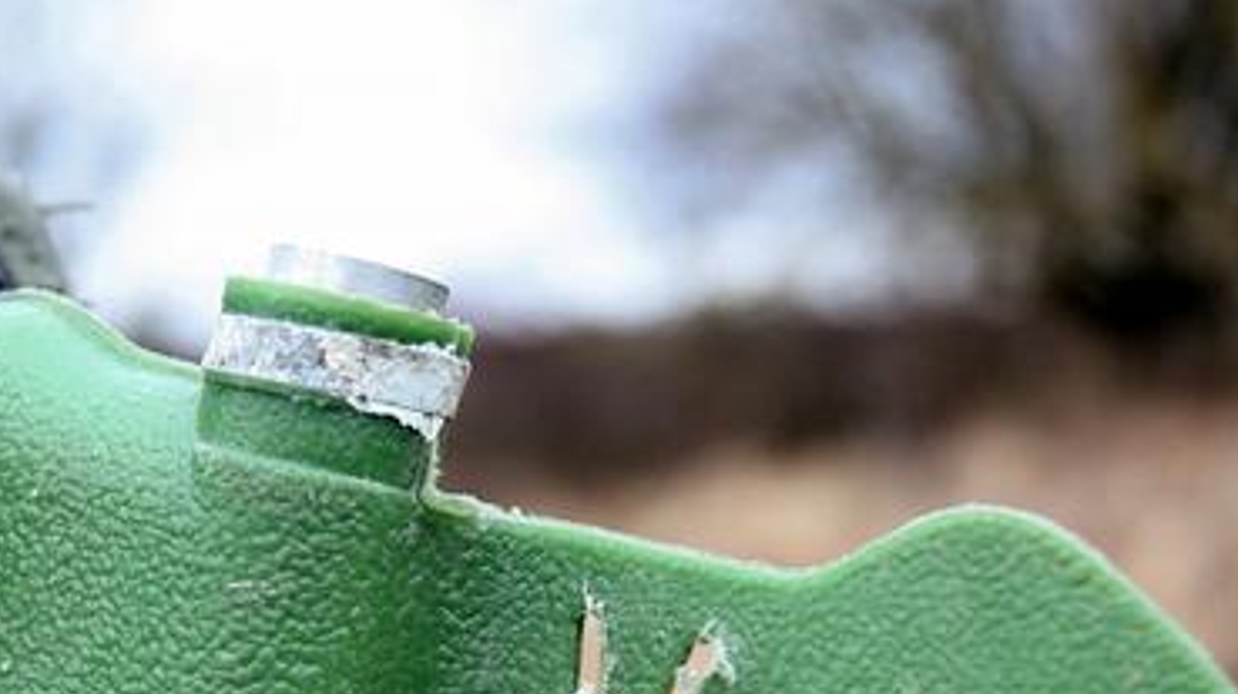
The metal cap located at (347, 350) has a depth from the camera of 0.241m.
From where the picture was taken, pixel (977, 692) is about 0.229m away.
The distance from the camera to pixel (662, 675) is 0.241m.
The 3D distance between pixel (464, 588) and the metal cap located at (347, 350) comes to 0.022m.
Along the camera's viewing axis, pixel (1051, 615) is 0.226m out.
